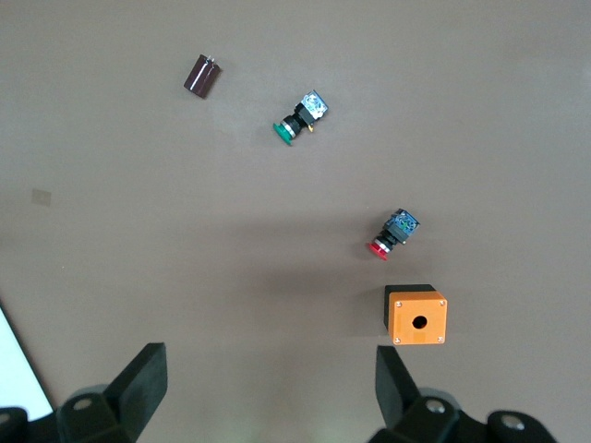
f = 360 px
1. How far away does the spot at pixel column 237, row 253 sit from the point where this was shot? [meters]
Its depth is about 0.572 meters.
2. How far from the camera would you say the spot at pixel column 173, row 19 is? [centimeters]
50.4 centimeters.
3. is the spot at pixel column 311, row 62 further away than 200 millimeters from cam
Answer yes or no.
yes
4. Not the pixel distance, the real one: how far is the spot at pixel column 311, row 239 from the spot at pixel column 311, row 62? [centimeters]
My estimate is 26.3 centimeters.
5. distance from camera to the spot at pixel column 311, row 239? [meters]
Estimated at 0.565 meters.
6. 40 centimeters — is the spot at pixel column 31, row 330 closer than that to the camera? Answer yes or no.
no
